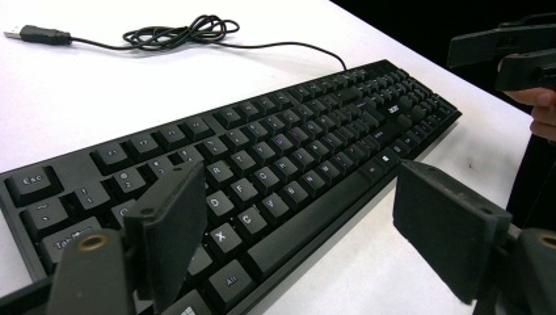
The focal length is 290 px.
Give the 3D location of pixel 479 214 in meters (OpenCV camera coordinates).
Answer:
(0.047, 0.013, 0.066)

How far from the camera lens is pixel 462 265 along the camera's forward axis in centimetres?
7.2

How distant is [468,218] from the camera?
6.9 centimetres

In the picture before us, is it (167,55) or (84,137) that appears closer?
(84,137)

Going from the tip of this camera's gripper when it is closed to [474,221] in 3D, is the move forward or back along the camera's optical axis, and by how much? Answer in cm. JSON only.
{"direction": "back", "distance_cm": 4.6}

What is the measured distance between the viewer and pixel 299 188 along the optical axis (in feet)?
0.62

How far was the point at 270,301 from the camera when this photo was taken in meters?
0.15

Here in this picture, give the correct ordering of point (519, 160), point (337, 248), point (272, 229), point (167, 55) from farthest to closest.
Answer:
point (519, 160), point (167, 55), point (337, 248), point (272, 229)

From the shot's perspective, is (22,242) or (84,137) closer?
(22,242)

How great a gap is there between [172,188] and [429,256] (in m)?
0.08

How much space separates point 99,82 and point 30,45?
2.83 inches

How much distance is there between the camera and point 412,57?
1.681 ft

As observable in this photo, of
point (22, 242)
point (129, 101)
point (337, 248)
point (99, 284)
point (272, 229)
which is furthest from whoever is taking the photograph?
point (129, 101)

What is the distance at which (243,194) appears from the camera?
0.566 feet

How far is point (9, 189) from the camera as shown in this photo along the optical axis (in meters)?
0.14

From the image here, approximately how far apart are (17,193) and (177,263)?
11.5 centimetres

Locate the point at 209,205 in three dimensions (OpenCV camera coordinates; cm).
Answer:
(-3.9, 2.7, 16.1)

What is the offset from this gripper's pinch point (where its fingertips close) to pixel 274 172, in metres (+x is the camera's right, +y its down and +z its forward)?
(-0.012, 0.003, 0.084)

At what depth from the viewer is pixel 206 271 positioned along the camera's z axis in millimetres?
140

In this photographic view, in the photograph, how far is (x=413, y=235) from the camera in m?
0.09

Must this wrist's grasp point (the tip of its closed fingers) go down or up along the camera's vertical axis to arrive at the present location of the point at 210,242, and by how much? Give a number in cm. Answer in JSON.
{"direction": "down", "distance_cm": 3.7}

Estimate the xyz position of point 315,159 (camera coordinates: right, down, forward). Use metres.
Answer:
(0.028, 0.001, 0.218)

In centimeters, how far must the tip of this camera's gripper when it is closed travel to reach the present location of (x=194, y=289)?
7.4

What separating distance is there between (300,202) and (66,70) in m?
0.22

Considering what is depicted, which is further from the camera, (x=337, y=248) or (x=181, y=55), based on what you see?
(x=181, y=55)

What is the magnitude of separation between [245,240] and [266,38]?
308 mm

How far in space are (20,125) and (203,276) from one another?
16.1cm
